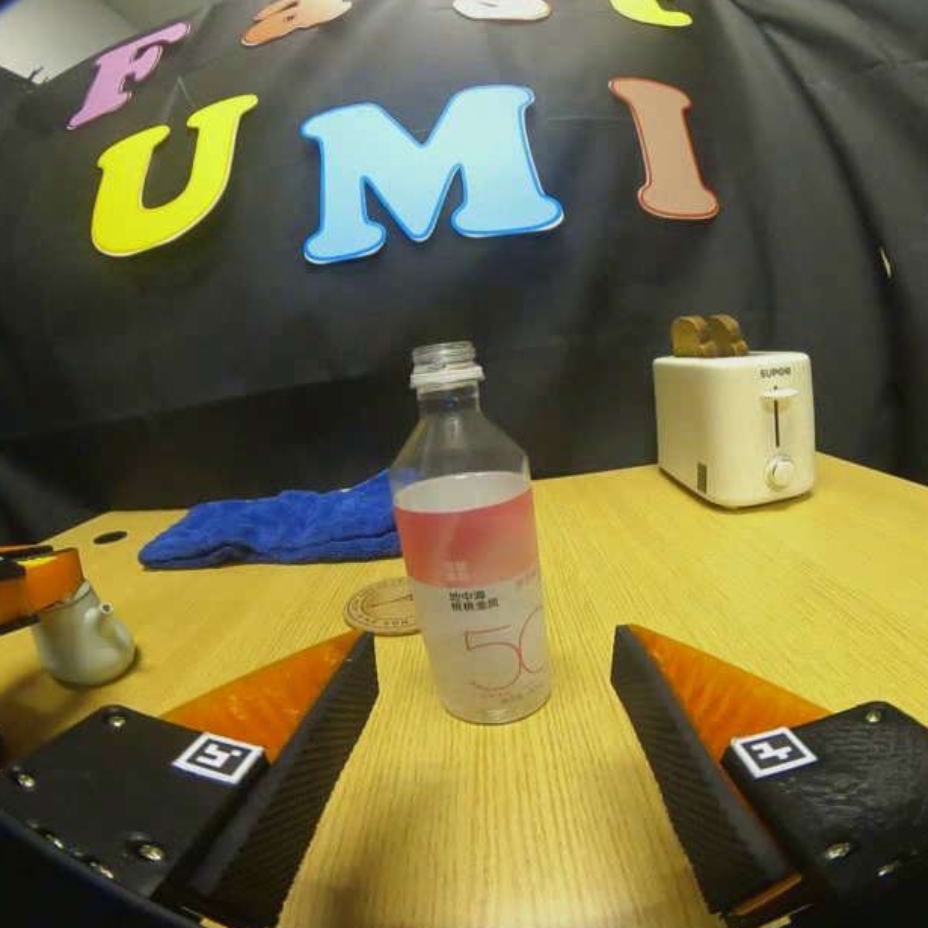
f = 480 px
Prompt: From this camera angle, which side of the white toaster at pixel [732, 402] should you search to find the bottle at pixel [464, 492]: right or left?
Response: left

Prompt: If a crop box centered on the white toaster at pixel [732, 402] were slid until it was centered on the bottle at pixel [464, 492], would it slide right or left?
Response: left

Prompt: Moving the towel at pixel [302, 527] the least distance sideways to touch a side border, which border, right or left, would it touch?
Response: left

